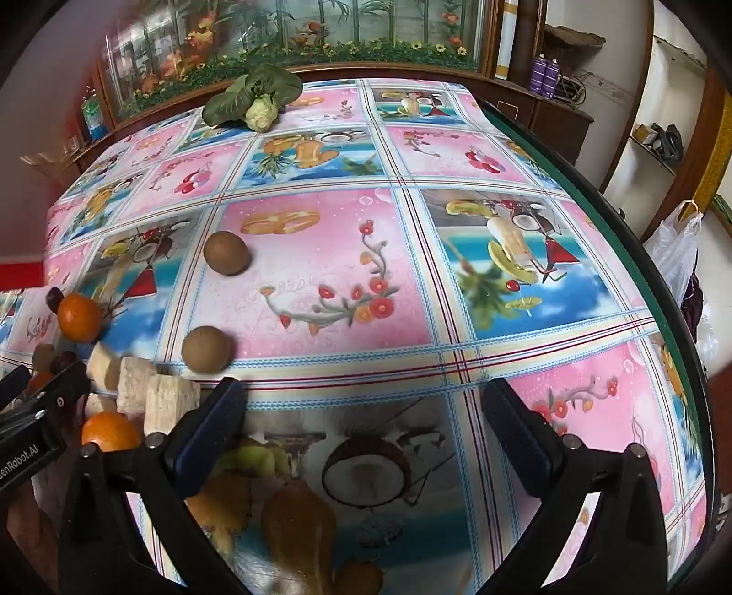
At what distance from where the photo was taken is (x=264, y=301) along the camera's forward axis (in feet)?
0.46

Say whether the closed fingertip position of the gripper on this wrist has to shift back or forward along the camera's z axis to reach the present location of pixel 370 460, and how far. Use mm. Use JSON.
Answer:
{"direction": "back", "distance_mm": 33}

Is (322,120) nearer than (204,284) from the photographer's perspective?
No

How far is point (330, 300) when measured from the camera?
5.49 inches

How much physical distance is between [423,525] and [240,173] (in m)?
0.28

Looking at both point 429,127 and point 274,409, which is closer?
point 274,409

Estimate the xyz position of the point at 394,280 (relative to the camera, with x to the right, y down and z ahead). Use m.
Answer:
(0.016, -0.011, 0.147)

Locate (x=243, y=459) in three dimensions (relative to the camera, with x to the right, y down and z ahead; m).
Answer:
(-0.048, 0.064, 0.094)

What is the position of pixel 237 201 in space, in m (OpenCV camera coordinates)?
(-0.096, -0.077, 0.192)

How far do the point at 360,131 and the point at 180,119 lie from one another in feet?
1.18

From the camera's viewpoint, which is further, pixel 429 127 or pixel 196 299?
pixel 429 127

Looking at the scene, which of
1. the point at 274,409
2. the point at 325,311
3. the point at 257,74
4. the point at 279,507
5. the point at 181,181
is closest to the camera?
the point at 279,507

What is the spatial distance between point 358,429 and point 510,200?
20.6 cm

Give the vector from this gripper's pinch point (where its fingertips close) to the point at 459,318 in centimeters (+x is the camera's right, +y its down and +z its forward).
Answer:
(4.6, -2.8, 0.4)

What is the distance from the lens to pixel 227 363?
0.12 metres

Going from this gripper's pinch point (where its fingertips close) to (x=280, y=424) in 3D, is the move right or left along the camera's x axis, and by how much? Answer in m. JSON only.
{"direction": "left", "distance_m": 0.035}

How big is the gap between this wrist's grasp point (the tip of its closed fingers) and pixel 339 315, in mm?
33

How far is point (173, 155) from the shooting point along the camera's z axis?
0.913 ft

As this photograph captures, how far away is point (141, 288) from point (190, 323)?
0.197 feet

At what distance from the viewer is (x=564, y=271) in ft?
0.51

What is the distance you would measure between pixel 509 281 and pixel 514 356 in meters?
0.05

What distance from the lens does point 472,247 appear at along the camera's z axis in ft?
0.54

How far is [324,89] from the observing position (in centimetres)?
35.3

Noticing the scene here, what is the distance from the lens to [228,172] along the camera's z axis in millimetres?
224

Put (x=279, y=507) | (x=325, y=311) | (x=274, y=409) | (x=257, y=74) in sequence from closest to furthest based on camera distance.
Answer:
(x=279, y=507) → (x=274, y=409) → (x=325, y=311) → (x=257, y=74)

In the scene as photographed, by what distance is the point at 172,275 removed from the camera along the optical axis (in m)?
0.15

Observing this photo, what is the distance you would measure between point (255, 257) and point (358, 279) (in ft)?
0.21
